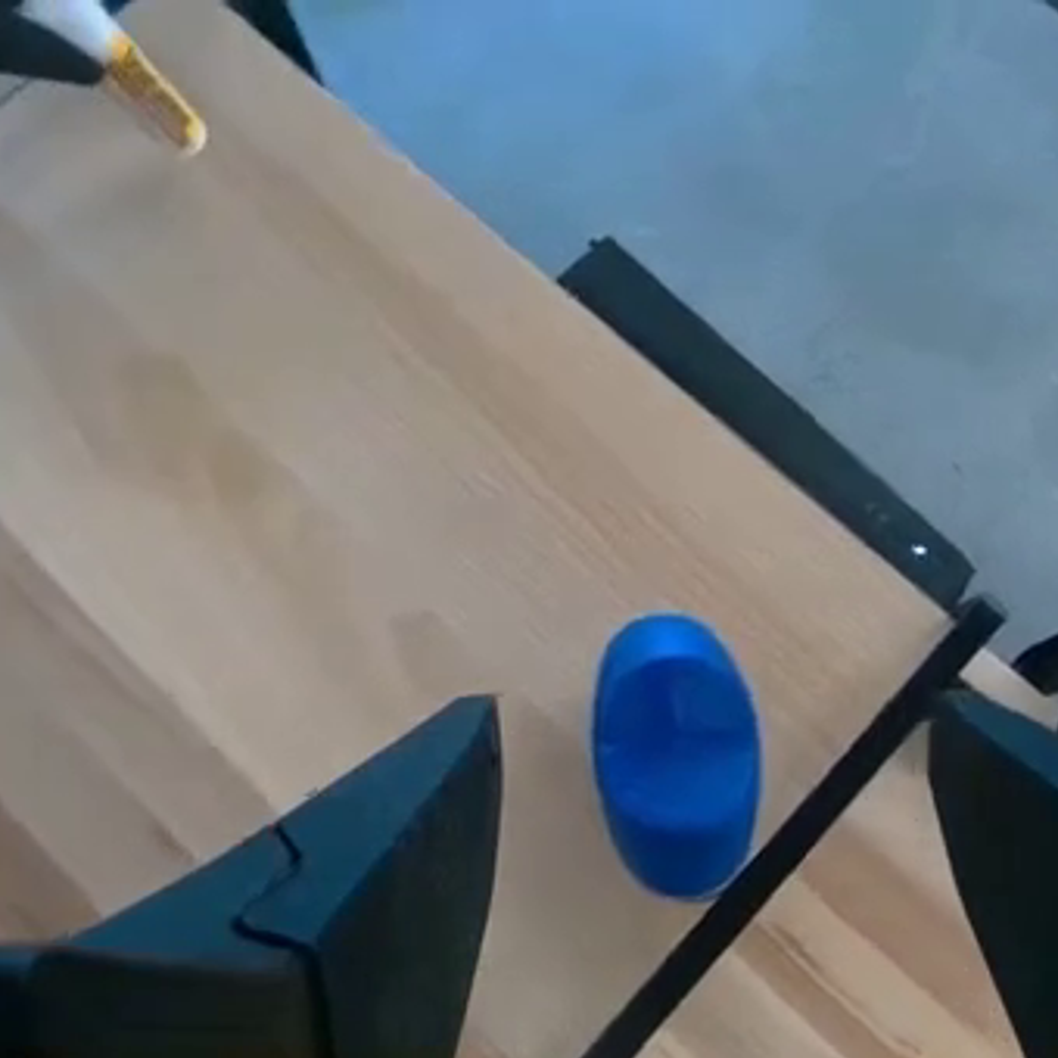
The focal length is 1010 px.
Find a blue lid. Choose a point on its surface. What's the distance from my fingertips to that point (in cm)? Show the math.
Where the fingertips would meet: pixel (732, 735), depth ≈ 10.9 cm
Blue lid: pixel (673, 732), depth ≈ 23.8 cm
Forward = object depth − fingertip depth = 23.8 − 10.9 = 12.9 cm
Right of the fingertips ≈ -0.1 cm
Down from the fingertips ≈ 2.1 cm
Total distance = √(forward² + right² + down²) = √(12.9² + (-0.1)² + 2.1²) = 13.1 cm
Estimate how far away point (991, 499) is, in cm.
142.5
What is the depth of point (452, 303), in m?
0.367
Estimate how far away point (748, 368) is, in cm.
94.8
